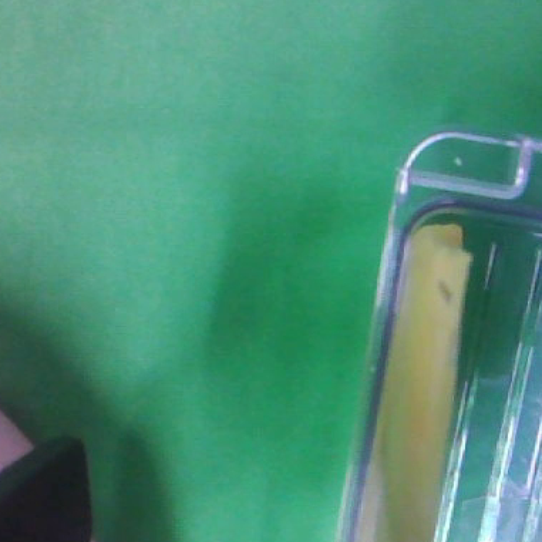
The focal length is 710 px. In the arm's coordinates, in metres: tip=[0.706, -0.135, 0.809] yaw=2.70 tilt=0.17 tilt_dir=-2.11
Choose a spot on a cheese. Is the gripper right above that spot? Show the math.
Cheese: pixel (414, 450)
Where the gripper would land: (355, 494)
Offset right in the image ~ 0.008 m
Offset up in the image ~ 0.014 m
Image right, in the arm's axes = (cos(yaw), sin(yaw)) = (cos(2.70), sin(2.70)) = (-0.904, 0.427)
Image up, in the arm's axes = (-sin(yaw), cos(yaw)) = (-0.427, -0.904)
Move = offset right * image right + offset up * image up = 0.008 * (-0.904, 0.427) + 0.014 * (-0.427, -0.904) = (-0.013, -0.009) m
Goal = tip + move = (0.706, -0.135) + (-0.013, -0.009) = (0.693, -0.144) m
Length of the move = sqrt((-0.013)**2 + (-0.009)**2) = 0.016 m
Lined up (within 0.02 m)? 0.016 < 0.02, so yes
